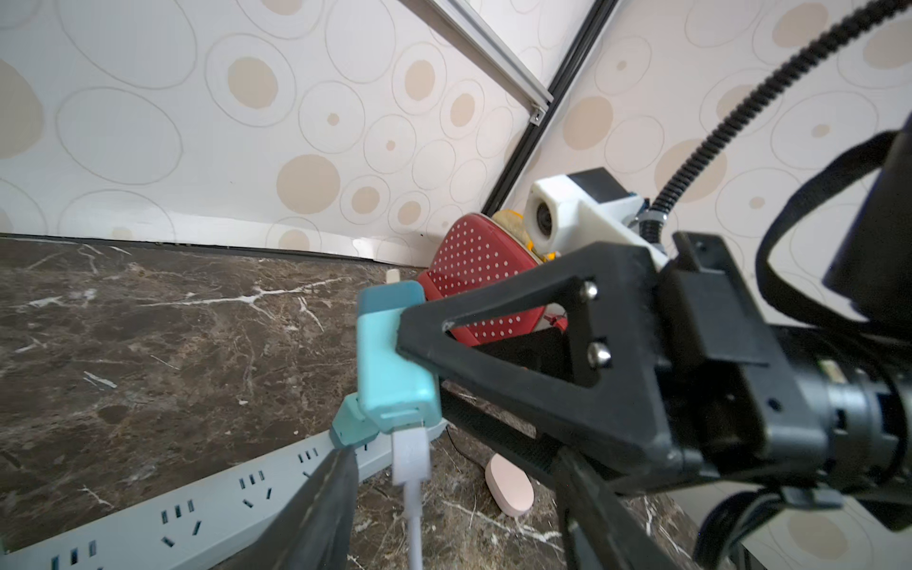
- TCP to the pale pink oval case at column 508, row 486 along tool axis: 15.5 cm
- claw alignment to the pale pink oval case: 6.1 cm right, then 25.3 cm down
